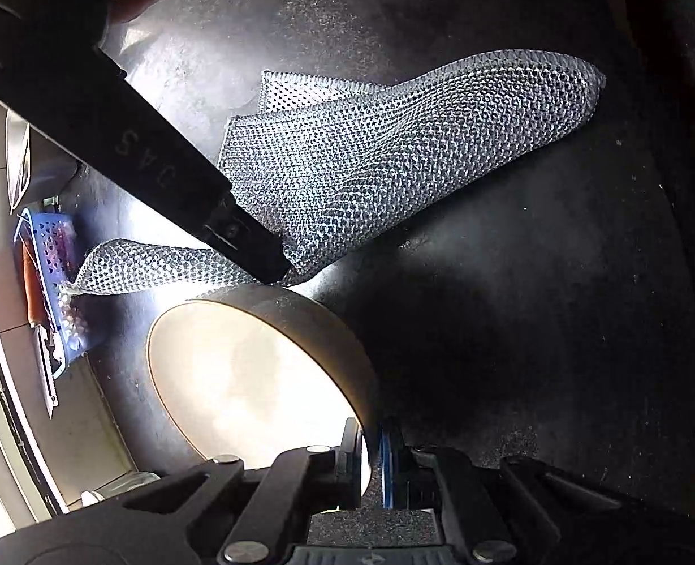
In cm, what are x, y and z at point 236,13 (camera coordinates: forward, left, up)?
(21.7, 7.0, 16.8)

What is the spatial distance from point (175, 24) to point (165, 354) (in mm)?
236

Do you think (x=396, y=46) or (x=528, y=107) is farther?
(x=396, y=46)

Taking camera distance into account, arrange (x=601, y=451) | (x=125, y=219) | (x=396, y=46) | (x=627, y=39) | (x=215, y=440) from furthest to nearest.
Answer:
(x=125, y=219), (x=215, y=440), (x=396, y=46), (x=601, y=451), (x=627, y=39)

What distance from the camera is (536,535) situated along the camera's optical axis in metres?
0.061

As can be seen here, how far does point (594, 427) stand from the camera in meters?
0.151

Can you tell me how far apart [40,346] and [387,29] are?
0.427m

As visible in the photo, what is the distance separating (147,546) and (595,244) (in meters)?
0.167

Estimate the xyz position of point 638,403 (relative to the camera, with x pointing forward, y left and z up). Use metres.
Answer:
(0.139, -0.120, -0.047)

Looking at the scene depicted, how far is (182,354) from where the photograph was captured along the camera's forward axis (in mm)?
179

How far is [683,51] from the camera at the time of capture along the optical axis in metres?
0.105

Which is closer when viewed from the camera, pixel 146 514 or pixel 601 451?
pixel 146 514

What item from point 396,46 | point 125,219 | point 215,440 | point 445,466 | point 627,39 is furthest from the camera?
point 125,219

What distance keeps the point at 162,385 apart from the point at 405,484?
0.135m

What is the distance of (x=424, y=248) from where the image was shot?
0.598ft

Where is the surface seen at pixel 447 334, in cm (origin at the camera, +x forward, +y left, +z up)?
(18.3, -4.4, -2.3)

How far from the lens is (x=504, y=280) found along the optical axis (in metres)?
0.165

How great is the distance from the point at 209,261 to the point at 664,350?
18.9cm

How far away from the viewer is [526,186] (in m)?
0.154

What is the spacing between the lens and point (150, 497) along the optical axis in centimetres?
7.3

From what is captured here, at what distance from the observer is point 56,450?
1.139ft

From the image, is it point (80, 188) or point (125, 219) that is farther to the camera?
point (80, 188)

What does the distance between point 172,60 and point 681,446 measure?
1.220 feet
